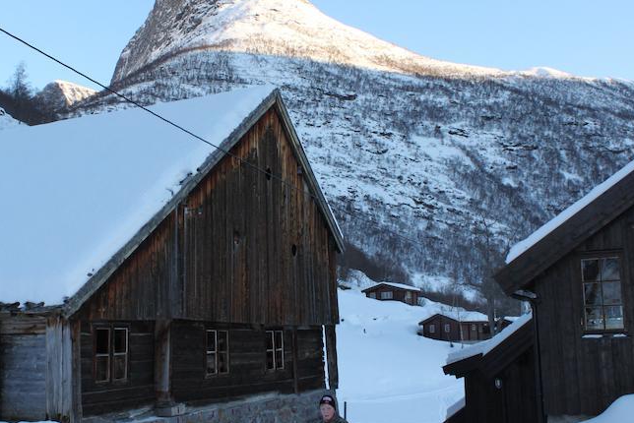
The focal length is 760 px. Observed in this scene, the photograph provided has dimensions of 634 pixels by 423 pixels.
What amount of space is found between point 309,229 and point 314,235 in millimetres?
383

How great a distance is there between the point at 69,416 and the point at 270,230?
8.45 metres

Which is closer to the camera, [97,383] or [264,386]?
[97,383]

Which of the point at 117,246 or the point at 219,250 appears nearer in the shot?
the point at 117,246

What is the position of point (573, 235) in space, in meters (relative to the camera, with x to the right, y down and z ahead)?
(4.24, 0.40, 12.77)

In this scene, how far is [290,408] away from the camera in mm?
20859

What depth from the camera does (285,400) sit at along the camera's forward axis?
67.4 feet

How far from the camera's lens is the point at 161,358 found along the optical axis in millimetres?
15350

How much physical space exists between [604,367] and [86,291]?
8547 mm

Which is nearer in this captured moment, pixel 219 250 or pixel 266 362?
pixel 219 250

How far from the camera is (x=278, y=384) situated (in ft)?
68.2

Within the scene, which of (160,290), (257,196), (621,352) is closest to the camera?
(621,352)

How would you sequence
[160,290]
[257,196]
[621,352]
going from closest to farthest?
1. [621,352]
2. [160,290]
3. [257,196]

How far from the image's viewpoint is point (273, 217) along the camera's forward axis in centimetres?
1995

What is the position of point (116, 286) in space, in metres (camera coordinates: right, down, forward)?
(-3.61, 1.36, 13.48)

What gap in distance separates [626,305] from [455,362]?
5405mm

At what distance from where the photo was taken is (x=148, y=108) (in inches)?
700

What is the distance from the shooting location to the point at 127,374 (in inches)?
571

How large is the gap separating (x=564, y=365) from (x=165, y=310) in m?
7.44

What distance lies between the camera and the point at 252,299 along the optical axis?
18.5m

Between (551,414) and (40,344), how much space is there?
8.69m

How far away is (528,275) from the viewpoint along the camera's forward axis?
12958mm

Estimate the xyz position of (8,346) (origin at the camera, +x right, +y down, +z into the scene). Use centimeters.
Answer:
(-538, 236, 1296)
